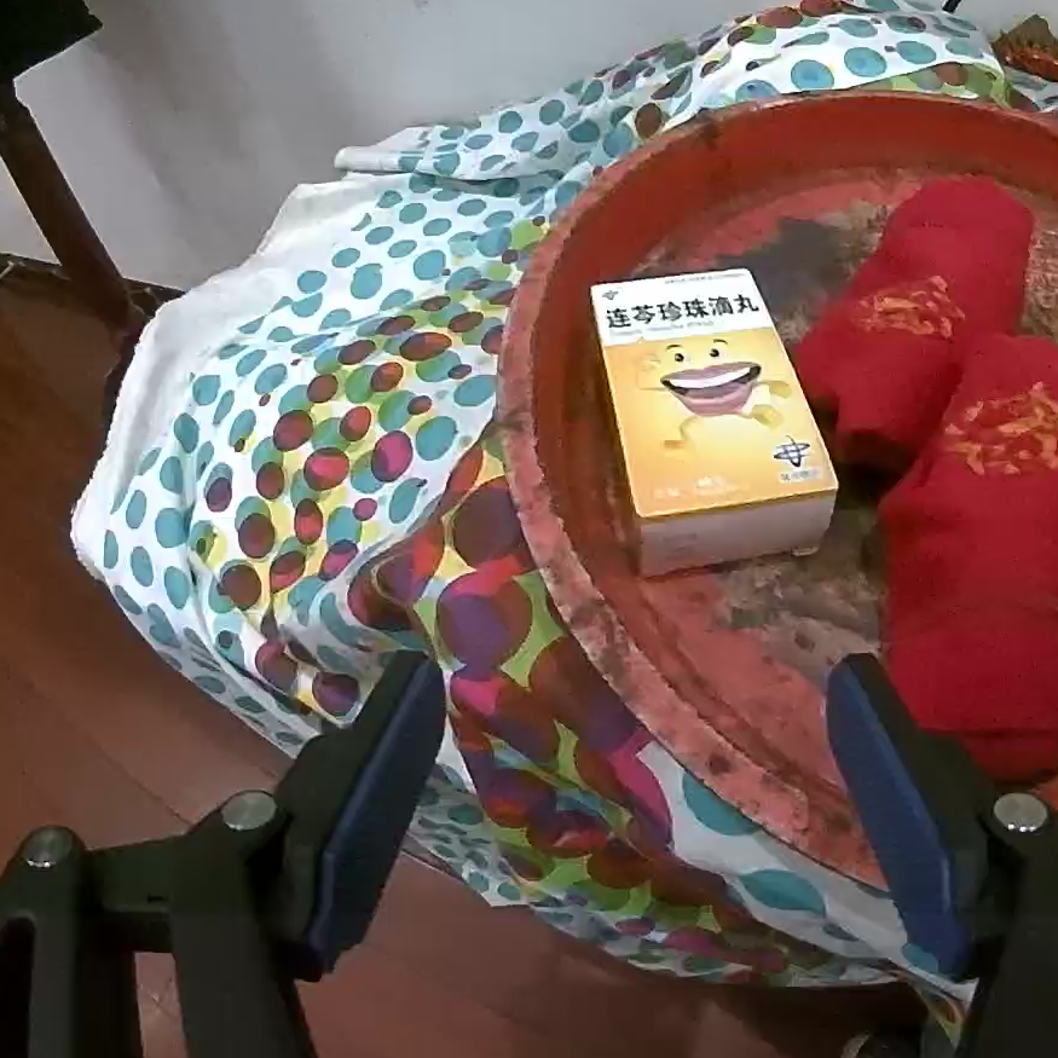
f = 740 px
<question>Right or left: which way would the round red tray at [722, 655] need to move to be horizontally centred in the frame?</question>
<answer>left</answer>
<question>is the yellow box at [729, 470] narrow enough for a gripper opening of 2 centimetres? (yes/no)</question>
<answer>No</answer>
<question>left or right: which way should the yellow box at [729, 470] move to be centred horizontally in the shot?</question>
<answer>left</answer>
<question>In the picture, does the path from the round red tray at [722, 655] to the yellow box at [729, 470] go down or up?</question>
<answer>up</answer>
